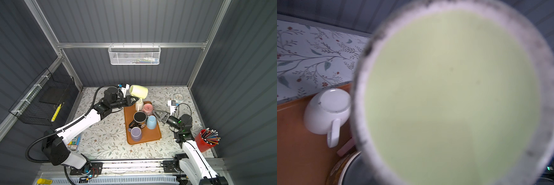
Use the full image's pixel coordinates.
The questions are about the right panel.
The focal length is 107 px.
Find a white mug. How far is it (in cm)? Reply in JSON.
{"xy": [327, 109], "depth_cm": 20.3}
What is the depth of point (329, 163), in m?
0.245
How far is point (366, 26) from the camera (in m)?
0.487
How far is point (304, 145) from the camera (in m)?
0.230
